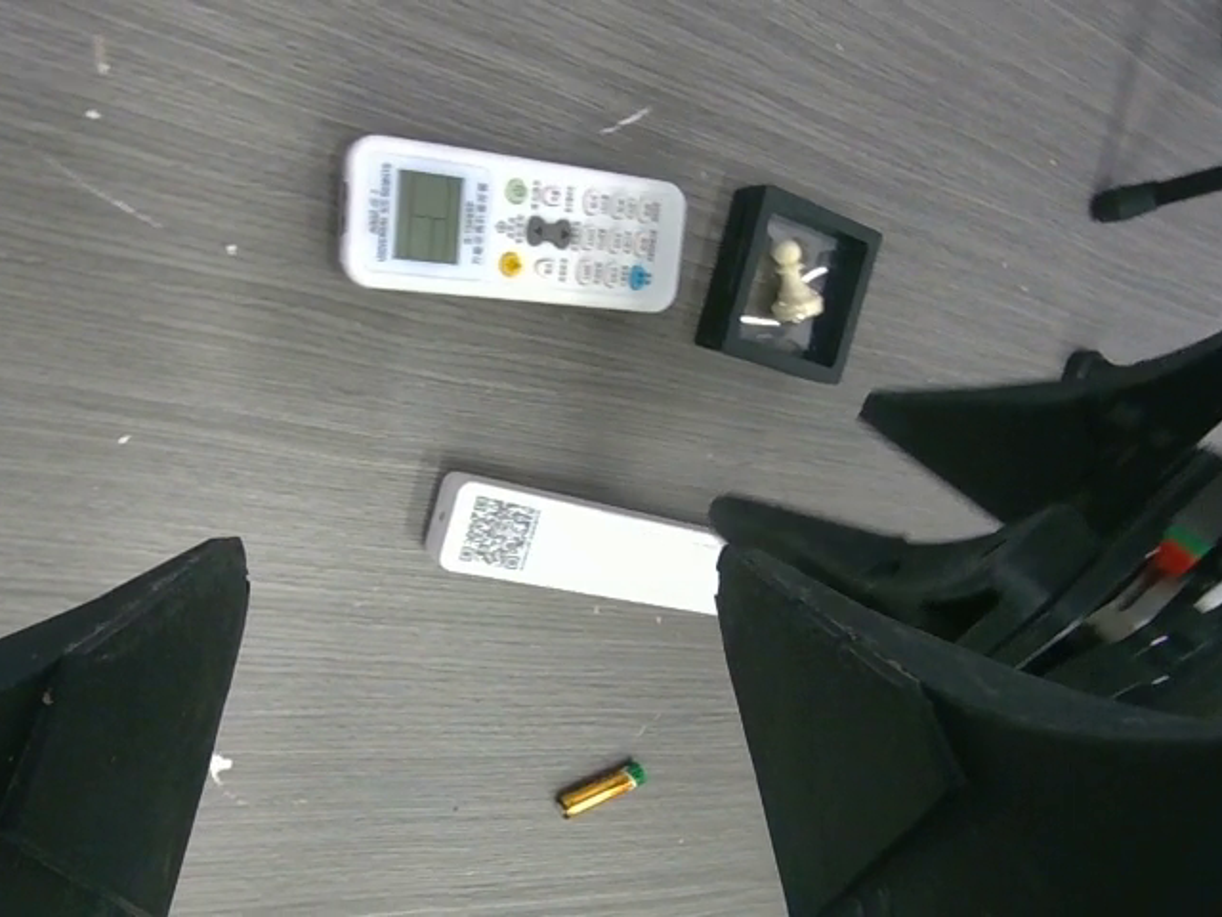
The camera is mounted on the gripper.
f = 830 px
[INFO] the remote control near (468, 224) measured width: 4.8 centimetres.
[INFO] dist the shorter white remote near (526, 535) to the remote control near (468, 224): 11.7 centimetres.
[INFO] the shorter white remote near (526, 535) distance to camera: 31.8 centimetres.
